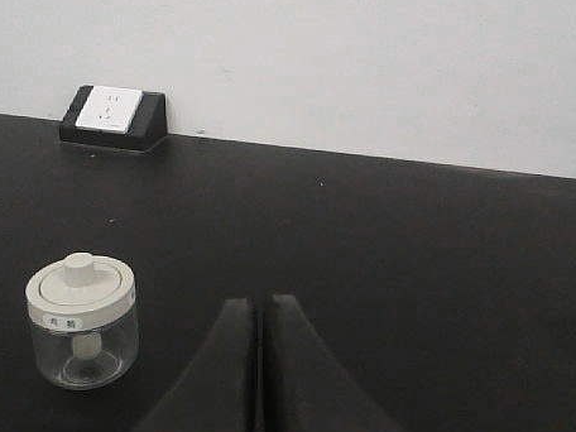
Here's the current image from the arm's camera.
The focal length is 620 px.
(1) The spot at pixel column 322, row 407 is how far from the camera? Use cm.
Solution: About 8.0 centimetres from the camera.
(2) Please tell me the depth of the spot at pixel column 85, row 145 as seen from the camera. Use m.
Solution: 0.944 metres.
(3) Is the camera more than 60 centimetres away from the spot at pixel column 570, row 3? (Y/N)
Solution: Y
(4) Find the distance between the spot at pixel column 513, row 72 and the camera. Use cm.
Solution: The depth is 85.6 centimetres.
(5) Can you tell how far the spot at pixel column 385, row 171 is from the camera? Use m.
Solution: Depth: 0.892 metres.
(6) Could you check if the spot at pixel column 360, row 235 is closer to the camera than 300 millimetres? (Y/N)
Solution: N
